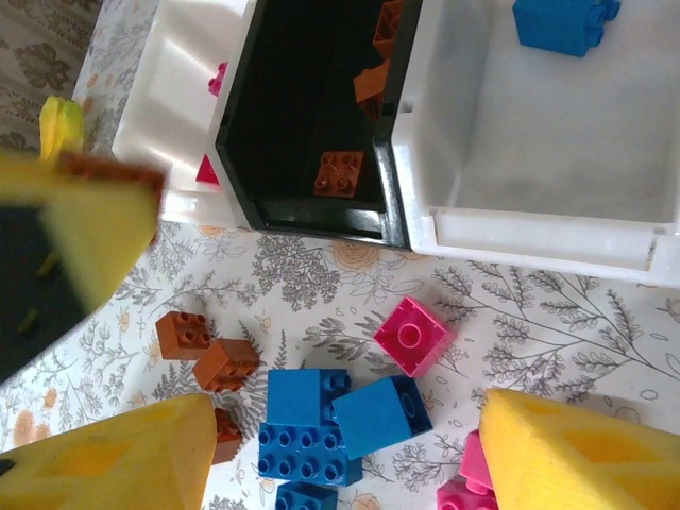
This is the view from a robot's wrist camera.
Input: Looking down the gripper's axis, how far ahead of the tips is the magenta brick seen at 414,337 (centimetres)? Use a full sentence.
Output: Ignoring sideways offset, the magenta brick seen at 414,337 is ahead of the fingertips along the gripper's pointing direction by 11.3 cm.
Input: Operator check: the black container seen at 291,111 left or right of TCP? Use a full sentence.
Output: Horizontally, the black container seen at 291,111 is offset from the gripper to the left.
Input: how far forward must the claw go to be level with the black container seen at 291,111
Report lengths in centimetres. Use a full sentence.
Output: Along the gripper's pointing direction, the black container seen at 291,111 lies ahead of the fingertips by 23.9 cm.
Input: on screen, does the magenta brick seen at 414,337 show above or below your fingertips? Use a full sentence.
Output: In the camera image, the magenta brick seen at 414,337 is above the fingertips.
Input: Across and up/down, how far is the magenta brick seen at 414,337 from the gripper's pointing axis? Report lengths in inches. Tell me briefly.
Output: Move 1.5 in to the right and 2.5 in down.
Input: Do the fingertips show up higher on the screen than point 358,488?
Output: Yes.
